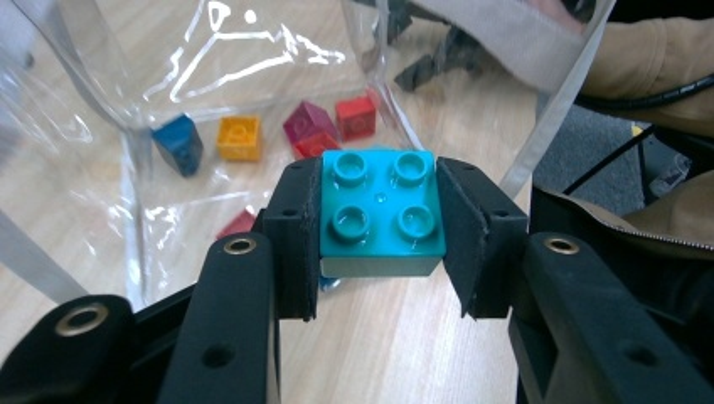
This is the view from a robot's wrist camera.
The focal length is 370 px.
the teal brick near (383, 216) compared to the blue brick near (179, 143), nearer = teal brick
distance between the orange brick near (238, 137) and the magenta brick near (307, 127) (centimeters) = 5.7
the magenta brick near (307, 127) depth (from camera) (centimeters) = 30.9
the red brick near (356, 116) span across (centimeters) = 3.5
